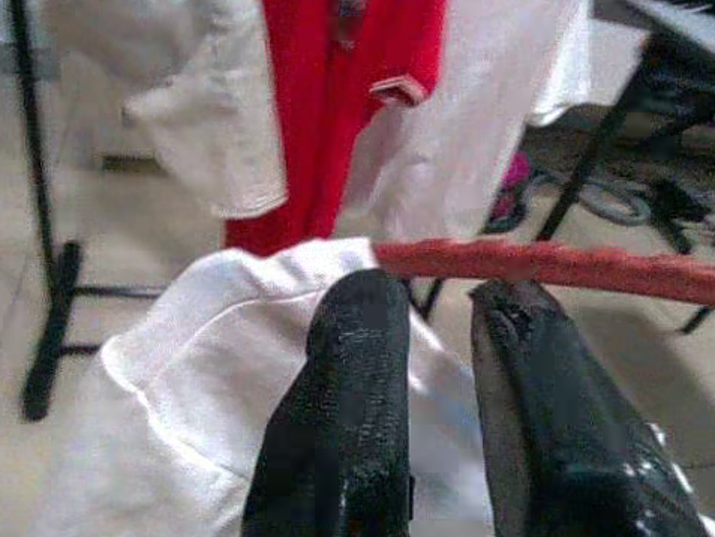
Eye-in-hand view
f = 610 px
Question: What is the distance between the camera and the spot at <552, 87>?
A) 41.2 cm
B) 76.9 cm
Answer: B

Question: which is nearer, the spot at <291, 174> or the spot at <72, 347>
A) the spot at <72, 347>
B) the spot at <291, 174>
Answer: B

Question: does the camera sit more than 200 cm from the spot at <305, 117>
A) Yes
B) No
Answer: B

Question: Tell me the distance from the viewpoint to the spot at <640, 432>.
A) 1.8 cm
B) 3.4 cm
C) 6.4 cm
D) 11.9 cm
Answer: C

